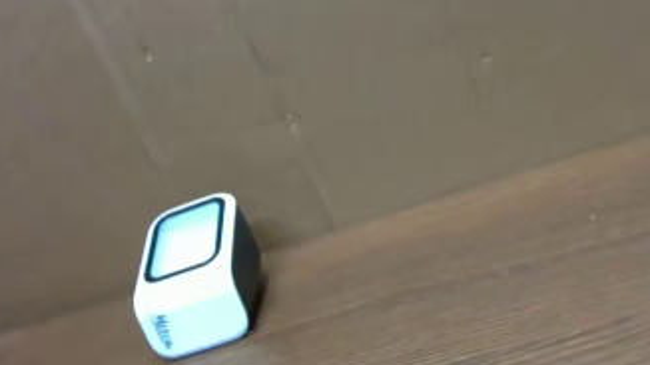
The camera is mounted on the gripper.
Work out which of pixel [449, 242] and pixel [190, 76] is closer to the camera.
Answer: pixel [449, 242]
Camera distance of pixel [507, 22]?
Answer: roughly 571 mm
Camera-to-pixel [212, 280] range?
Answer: roughly 530 mm
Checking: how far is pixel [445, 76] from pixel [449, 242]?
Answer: roughly 158 mm
